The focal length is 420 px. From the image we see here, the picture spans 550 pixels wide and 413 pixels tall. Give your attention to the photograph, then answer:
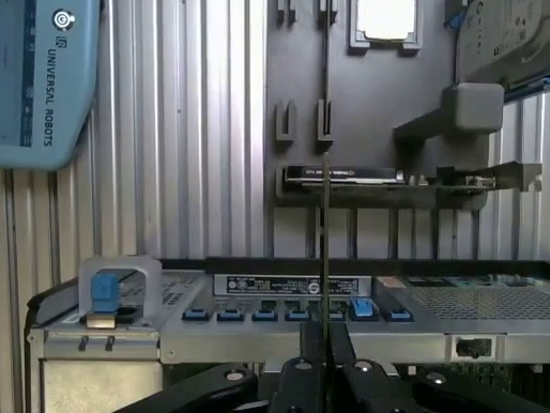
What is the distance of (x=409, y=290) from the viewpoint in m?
0.328

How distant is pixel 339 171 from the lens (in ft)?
1.032

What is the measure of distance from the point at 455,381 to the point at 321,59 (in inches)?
13.12

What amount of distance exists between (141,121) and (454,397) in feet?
1.187

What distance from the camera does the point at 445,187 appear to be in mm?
308

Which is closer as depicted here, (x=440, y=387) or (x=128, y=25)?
(x=440, y=387)

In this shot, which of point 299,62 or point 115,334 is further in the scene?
point 299,62

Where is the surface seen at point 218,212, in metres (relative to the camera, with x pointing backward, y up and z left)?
(-0.392, -0.006, 0.052)

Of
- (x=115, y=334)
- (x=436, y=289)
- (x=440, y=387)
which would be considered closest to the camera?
(x=440, y=387)

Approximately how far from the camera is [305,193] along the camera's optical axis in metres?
0.351

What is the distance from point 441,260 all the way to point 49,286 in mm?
363

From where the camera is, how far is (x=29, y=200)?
0.392 m

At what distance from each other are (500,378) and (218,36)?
41.1 cm

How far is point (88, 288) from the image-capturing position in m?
0.250

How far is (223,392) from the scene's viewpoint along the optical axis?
0.315ft

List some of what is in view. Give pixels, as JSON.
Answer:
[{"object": "ram", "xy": [325, 255]}]

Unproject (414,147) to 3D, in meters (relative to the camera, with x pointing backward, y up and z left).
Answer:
(-0.385, 0.055, -0.129)

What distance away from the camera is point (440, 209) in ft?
1.293
